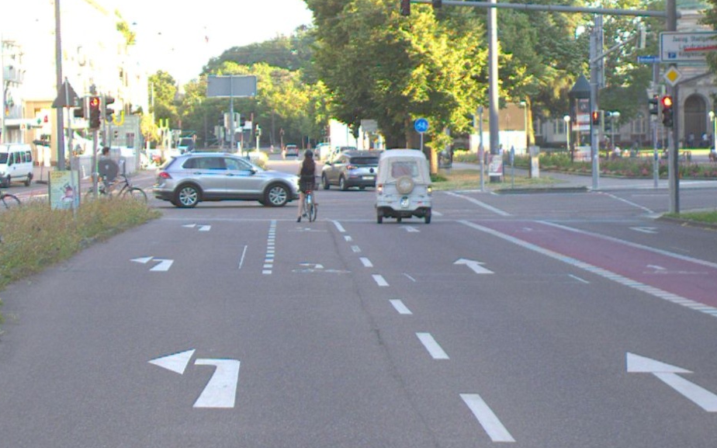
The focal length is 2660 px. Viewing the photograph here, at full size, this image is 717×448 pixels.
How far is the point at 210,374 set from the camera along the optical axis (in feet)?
59.3

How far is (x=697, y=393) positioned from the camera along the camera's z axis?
17.1 metres

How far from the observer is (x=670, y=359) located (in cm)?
1986

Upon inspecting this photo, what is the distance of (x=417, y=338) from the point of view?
2151 cm

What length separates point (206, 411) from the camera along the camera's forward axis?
1546 cm
